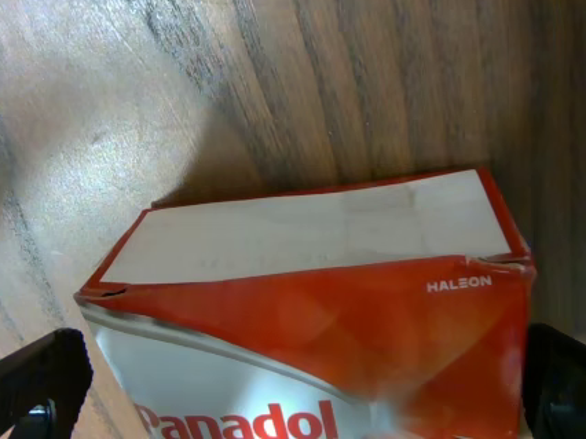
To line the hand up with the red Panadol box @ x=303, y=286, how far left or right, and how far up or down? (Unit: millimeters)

right 3 and up 30

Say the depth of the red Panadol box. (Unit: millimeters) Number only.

67

